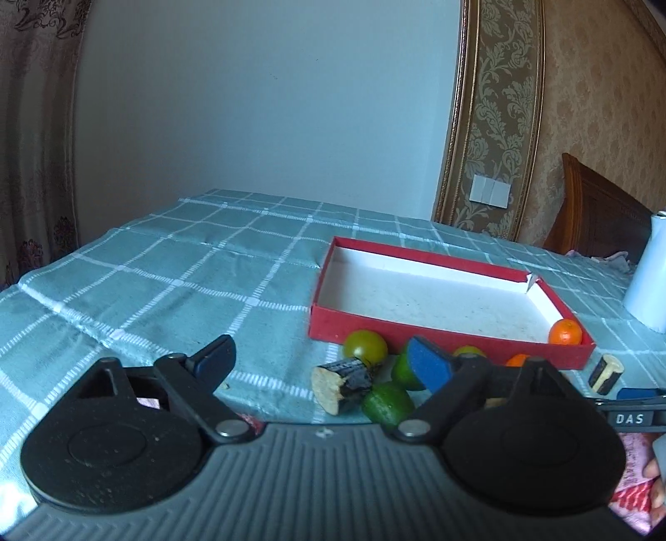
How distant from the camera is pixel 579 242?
0.953 metres

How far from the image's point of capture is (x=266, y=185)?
2.953 ft

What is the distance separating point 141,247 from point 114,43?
2.750 feet

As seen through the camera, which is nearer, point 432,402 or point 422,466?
point 422,466

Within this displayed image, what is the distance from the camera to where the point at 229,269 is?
14.05 inches

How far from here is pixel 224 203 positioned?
603 millimetres

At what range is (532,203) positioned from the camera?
101.0 centimetres

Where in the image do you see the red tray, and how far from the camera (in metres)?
(450, 339), 0.233 metres

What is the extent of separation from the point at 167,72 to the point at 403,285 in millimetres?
900

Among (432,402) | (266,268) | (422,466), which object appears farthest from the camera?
(266,268)

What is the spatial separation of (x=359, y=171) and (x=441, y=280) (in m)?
0.590

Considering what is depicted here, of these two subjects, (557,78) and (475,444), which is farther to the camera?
(557,78)

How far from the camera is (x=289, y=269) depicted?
1.251ft

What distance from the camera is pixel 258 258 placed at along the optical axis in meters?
0.395

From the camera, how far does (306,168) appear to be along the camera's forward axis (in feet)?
2.921

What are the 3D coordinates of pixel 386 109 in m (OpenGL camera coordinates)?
(0.186, 0.461, -0.831)

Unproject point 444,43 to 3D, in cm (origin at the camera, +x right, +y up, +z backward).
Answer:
(37.4, 68.2, -72.9)

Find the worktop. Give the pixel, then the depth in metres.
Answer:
(145, 266), 0.326 metres

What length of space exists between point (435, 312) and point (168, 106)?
905 millimetres
